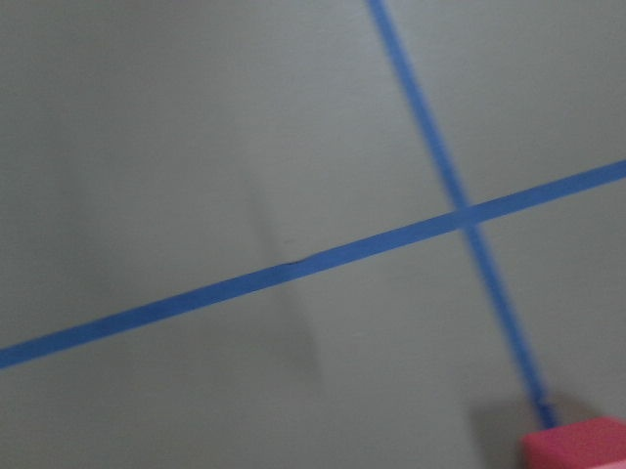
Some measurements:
The spot at 534,336 has a depth from the camera of 9.3 inches.
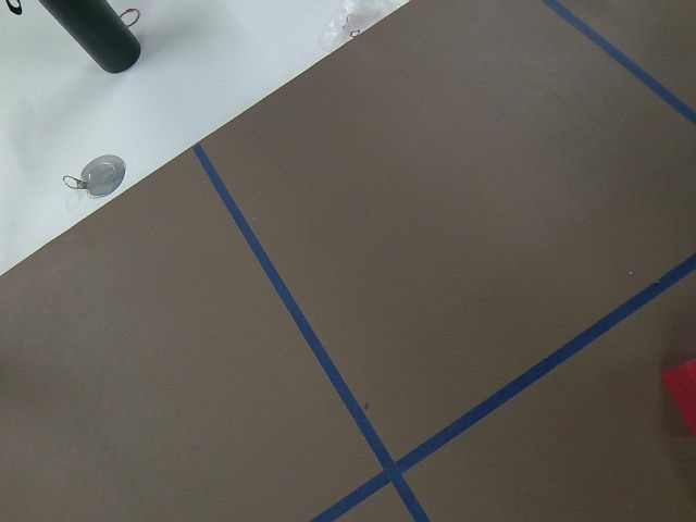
The spot at 480,116 has a depth from the camera of 19.9 inches.
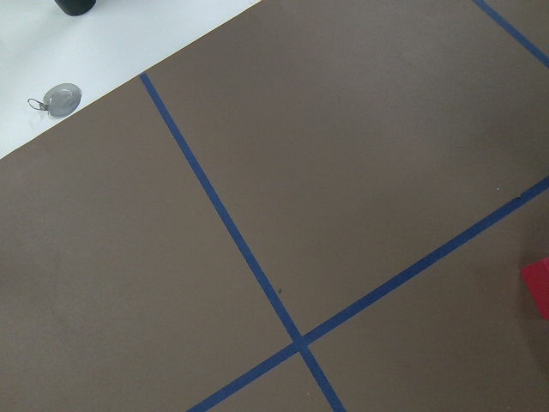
The spot at 398,310 has a depth from the camera of 15.5 inches.
